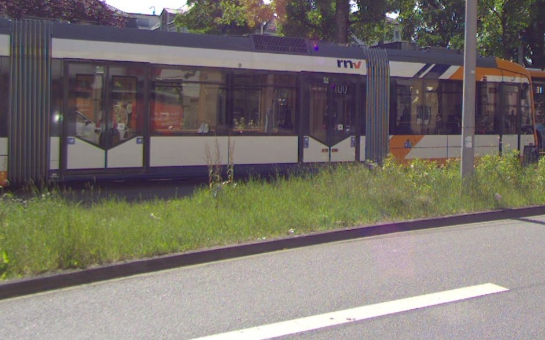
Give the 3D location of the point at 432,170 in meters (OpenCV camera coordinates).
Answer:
(2.83, 0.03, 9.83)

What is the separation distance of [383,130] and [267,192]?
20.8ft

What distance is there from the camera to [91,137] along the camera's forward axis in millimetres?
11830

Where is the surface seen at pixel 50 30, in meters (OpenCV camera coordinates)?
(-4.21, -2.59, 11.35)

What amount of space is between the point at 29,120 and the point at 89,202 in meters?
3.91

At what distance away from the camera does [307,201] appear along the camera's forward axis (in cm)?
844

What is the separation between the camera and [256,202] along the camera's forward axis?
839 centimetres

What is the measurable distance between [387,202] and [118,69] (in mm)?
6457

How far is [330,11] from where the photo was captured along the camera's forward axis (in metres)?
27.0

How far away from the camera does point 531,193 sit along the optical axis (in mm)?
9252

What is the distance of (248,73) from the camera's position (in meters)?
13.7

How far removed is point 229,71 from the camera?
1285 centimetres

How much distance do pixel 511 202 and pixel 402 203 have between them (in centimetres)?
188

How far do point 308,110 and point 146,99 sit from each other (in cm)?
541

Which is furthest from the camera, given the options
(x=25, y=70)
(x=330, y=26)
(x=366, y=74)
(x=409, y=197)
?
(x=330, y=26)

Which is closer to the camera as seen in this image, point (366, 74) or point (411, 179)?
point (411, 179)

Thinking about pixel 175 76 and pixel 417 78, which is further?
pixel 417 78

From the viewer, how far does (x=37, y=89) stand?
1146 centimetres

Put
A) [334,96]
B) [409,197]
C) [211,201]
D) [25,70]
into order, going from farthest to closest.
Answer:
[334,96], [25,70], [409,197], [211,201]

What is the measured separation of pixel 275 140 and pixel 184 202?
511cm

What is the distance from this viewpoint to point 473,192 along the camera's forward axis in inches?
359

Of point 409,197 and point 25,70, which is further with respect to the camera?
point 25,70

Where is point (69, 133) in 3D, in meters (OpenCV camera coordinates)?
(-3.91, -0.71, 11.73)
